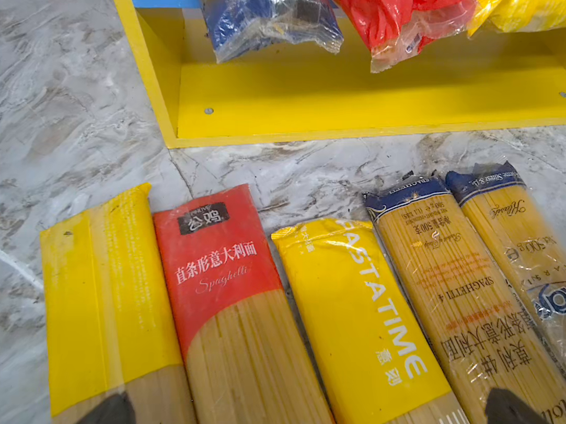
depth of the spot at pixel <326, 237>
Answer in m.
About 0.283 m.
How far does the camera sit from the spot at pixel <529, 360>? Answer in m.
About 0.230 m.
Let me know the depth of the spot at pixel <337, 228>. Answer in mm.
About 288 mm.
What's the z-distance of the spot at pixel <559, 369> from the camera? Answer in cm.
About 23.5 cm.
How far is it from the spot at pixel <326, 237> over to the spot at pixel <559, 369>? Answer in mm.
About 190 mm.
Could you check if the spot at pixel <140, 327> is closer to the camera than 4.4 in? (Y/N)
N.
